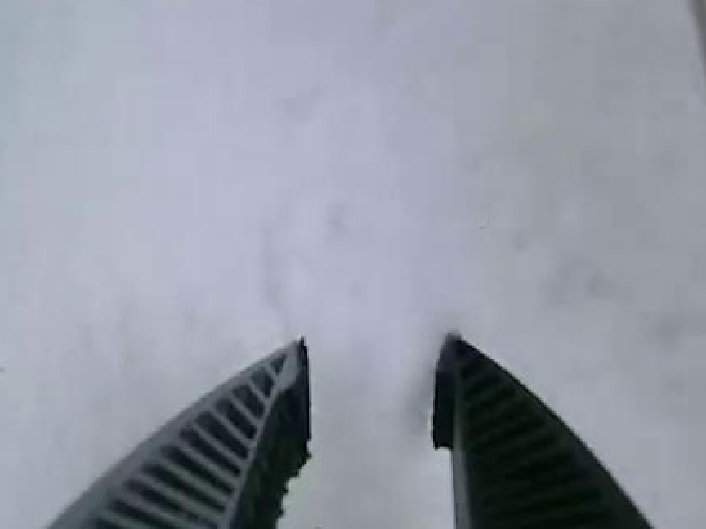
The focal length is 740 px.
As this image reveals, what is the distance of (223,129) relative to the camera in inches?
7.80

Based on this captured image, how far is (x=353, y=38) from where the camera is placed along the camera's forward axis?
19.5cm

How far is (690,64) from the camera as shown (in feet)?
0.54

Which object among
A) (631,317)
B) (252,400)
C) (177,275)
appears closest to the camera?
(252,400)

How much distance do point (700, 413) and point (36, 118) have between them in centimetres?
19.2

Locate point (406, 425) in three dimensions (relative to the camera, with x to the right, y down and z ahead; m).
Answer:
(0.011, 0.034, 0.160)

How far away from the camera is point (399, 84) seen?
0.19 meters

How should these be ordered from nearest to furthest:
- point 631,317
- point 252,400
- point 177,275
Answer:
point 252,400 → point 631,317 → point 177,275

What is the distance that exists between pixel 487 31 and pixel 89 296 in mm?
123

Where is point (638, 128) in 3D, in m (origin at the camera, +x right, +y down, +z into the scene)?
(0.063, -0.030, 0.165)

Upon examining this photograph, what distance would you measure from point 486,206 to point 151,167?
9.2 cm

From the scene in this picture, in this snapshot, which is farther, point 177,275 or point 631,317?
point 177,275

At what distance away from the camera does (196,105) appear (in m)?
0.20

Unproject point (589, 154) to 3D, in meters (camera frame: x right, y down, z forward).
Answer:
(0.053, -0.025, 0.167)

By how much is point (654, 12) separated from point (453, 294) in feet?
0.26

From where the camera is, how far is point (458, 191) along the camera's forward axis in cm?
17.4

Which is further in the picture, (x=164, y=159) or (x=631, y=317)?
(x=164, y=159)

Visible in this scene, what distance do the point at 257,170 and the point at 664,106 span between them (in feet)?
0.32

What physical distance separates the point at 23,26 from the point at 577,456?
0.22 metres

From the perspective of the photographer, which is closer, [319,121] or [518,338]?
[518,338]

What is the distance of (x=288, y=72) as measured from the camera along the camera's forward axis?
0.650 ft

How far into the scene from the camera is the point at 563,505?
0.09 m

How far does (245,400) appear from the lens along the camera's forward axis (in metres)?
0.12
